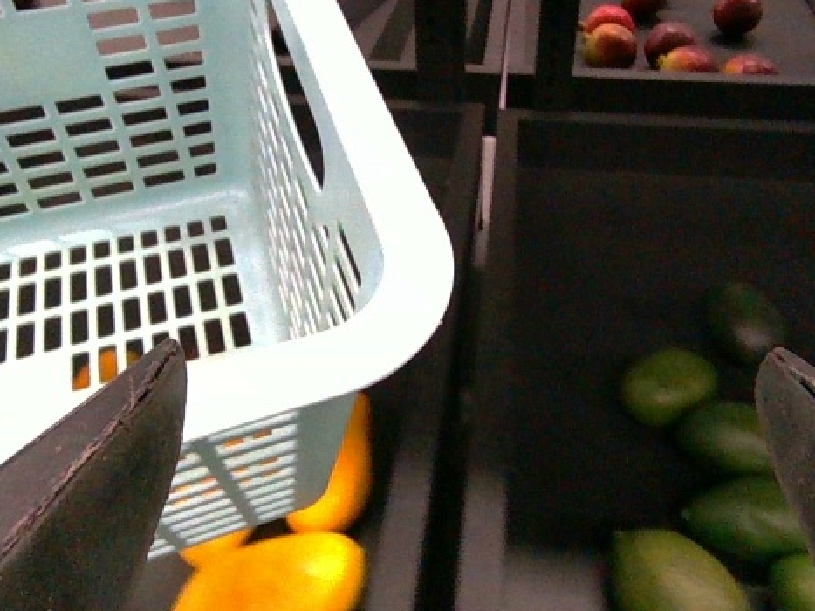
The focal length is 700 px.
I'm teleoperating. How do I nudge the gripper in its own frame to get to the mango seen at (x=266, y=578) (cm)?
The hand-frame displacement from the fingertips to the mango seen at (x=266, y=578) is 8.3 centimetres to the left, 26.2 centimetres down and 13.2 centimetres forward.
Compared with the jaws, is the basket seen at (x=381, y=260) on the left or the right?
The side of the gripper that the basket seen at (x=381, y=260) is on is the left.
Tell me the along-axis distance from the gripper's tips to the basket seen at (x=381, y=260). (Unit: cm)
Counting only the direction the gripper points, the basket seen at (x=381, y=260) is ahead of the jaw tips by 7.2 centimetres.
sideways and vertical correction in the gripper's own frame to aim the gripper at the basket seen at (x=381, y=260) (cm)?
To line the gripper up with the basket seen at (x=381, y=260) in its own frame, it should move 1.7 centimetres to the left and 2.9 centimetres down.
